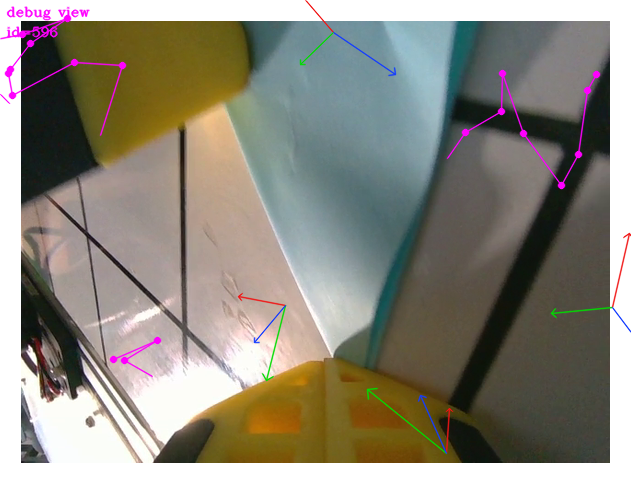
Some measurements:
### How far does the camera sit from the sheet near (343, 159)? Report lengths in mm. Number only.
75

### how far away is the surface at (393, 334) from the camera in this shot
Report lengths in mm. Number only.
78

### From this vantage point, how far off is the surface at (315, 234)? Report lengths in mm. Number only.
85

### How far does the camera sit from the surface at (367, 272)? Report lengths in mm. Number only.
78

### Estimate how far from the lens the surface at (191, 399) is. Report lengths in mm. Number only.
162

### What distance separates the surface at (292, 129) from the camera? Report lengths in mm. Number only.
81

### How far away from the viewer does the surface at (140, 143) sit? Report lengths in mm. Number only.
70

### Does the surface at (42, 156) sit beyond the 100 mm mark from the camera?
No.

